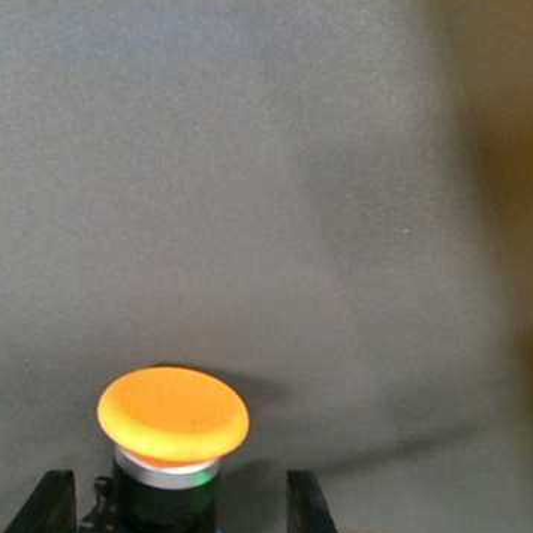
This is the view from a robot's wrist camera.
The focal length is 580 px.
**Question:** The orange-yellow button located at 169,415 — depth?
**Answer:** 149 mm.

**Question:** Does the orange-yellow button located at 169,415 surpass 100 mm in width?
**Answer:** No.

